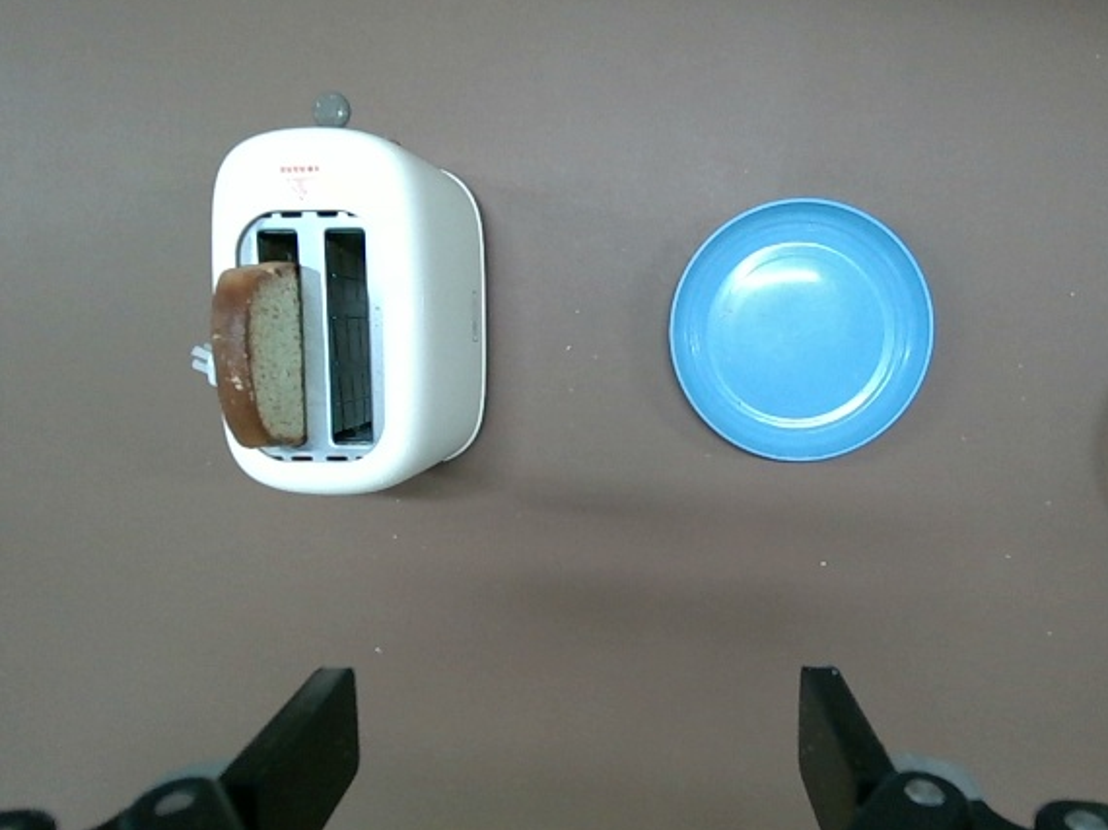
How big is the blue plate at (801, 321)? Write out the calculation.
Physical size ≈ 19.5 cm
Edges: (671, 329), (932, 329)
Size in pixels = 932 - 671 = 261 px
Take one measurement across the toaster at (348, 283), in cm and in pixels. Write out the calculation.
Physical size ≈ 21.5 cm
Edges: (348, 129), (348, 492)
Size in pixels = 492 - 129 = 363 px
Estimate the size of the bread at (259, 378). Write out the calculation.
Physical size ≈ 9.9 cm
Edges: (254, 265), (262, 446)
Size in pixels = sqrt((262 - 254)^2 + (446 - 265)^2) = 181 px
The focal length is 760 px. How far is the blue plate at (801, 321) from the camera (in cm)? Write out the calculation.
Depth = focal length * physical size / size in pixels = 760 * 19.5 / 261 = 56.8 cm
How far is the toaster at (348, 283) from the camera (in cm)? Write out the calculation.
Depth = focal length * physical size / size in pixels = 760 * 21.5 / 363 = 45.0 cm
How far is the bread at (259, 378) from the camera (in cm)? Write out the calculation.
Depth = focal length * physical size / size in pixels = 760 * 9.9 / 181 = 41.6 cm
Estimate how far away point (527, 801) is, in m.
0.643
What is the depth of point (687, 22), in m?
0.571
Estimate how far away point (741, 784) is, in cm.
63.1
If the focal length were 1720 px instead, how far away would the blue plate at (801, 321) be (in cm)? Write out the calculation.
Depth = focal length * physical size / size in pixels = 1720 * 19.5 / 261 = 128.5 cm
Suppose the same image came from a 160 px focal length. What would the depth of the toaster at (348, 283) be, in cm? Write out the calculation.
Depth = focal length * physical size / size in pixels = 160 * 21.5 / 363 = 9.5 cm
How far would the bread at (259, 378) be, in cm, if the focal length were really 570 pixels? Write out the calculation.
Depth = focal length * physical size / size in pixels = 570 * 9.9 / 181 = 31.2 cm
